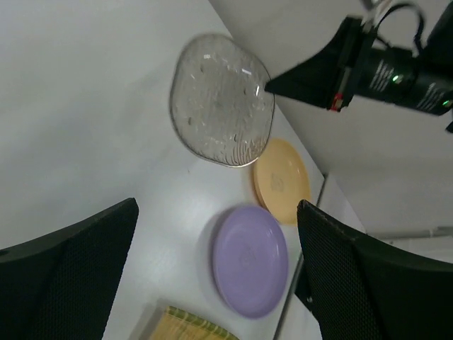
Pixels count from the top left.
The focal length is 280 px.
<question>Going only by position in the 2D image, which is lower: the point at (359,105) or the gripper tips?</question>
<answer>In the 2D image, the gripper tips appear lower than the point at (359,105).</answer>
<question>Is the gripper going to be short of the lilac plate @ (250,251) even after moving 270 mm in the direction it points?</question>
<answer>no</answer>
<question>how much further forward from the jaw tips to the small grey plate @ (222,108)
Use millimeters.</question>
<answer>186 mm or so.</answer>
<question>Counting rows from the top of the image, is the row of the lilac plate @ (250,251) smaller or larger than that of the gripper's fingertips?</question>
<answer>The row number is larger for the lilac plate @ (250,251).</answer>
